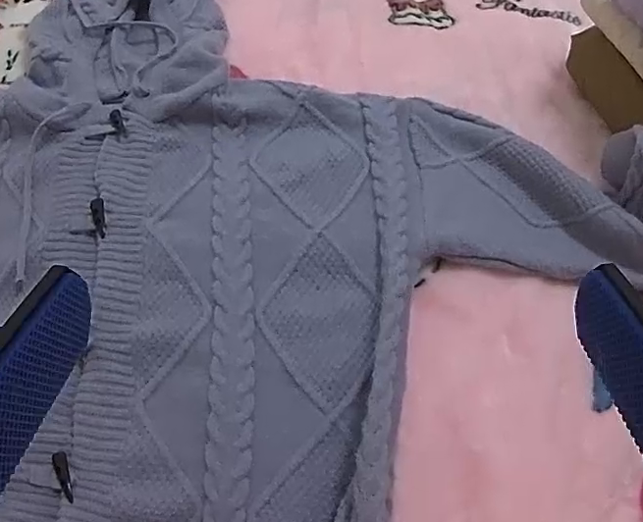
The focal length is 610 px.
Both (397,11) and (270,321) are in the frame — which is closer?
(270,321)

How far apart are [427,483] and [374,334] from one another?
13.0 centimetres

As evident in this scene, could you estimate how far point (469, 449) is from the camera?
1.464 ft

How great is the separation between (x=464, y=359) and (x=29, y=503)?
0.359 m

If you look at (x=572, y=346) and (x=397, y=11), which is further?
(x=397, y=11)

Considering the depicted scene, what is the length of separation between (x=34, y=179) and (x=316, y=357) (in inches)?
12.70

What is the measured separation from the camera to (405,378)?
46.1cm

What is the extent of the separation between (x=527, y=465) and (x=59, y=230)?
1.450 feet

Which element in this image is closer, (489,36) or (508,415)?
(508,415)

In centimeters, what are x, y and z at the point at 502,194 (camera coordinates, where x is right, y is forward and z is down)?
(17.5, 56.8, -6.0)

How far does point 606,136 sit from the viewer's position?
2.070ft

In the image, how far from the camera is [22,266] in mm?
489

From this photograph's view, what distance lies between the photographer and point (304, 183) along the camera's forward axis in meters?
0.568

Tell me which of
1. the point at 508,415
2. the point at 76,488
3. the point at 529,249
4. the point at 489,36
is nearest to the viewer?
the point at 76,488

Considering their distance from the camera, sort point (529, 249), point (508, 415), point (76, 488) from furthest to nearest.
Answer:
1. point (529, 249)
2. point (508, 415)
3. point (76, 488)

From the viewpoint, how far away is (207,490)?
41.4 cm

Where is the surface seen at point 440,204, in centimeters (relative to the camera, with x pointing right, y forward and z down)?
(11.0, 55.4, -5.1)

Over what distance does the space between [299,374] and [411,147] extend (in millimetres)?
262

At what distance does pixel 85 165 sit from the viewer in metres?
0.556

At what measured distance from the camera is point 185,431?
43.7 cm

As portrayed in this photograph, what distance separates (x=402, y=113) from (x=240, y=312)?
10.87 inches

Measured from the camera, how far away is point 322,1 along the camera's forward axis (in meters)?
0.753

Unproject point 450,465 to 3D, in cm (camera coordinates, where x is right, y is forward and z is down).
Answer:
(9.5, 43.9, 16.1)
